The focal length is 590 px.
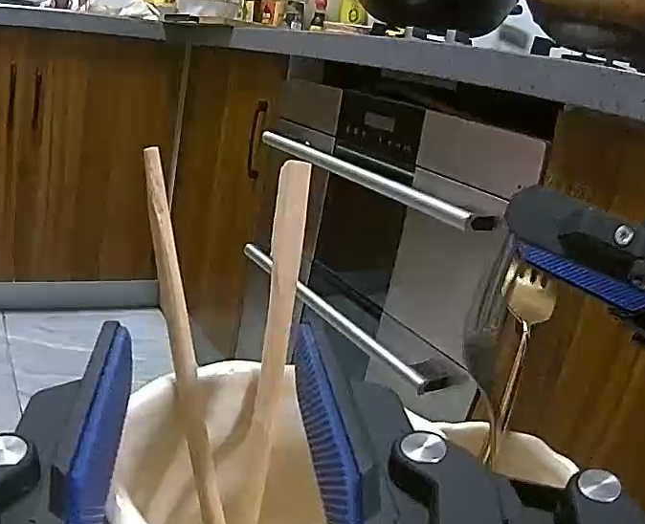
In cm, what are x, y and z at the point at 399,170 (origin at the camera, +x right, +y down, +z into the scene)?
(10.6, -12.1, 78.8)

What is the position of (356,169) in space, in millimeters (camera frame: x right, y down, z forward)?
(47, -123, 793)

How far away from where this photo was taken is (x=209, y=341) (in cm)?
131.9

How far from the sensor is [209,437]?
0.480 feet

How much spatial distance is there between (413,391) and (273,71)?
0.65 meters

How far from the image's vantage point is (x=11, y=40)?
3.716 ft

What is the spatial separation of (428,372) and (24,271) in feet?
3.57

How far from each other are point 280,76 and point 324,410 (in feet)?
3.27

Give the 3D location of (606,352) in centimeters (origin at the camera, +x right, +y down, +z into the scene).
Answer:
(28.6, 9.4, 53.7)

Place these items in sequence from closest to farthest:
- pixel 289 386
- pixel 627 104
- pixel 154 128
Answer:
pixel 289 386 < pixel 627 104 < pixel 154 128

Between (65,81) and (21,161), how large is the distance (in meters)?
0.22

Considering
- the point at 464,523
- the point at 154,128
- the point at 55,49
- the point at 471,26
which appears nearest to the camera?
the point at 464,523

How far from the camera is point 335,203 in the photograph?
910mm

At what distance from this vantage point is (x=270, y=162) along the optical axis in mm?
1072

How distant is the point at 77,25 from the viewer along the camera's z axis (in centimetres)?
118.9

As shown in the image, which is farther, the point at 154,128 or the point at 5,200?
the point at 154,128

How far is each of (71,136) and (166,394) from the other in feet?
4.38

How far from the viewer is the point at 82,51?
4.056 feet

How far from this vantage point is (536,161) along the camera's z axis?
1.981ft

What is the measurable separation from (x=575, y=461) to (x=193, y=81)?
119.2cm

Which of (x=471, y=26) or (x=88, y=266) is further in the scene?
(x=88, y=266)

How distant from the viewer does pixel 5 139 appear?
1.21 meters
